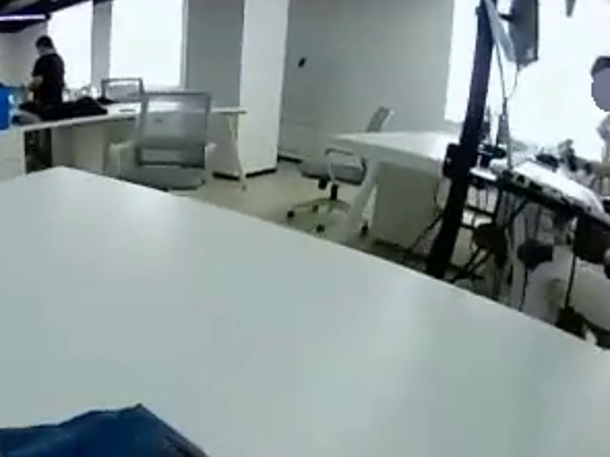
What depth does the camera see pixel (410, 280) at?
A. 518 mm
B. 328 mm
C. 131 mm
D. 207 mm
A.
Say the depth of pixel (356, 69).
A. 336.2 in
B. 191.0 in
B.
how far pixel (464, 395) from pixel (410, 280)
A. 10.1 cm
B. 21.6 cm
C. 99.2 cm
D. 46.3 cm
B.
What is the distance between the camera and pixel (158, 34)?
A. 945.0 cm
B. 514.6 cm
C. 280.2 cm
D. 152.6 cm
B.
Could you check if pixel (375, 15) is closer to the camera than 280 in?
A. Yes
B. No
A.
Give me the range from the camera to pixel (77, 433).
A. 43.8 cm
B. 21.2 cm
B.
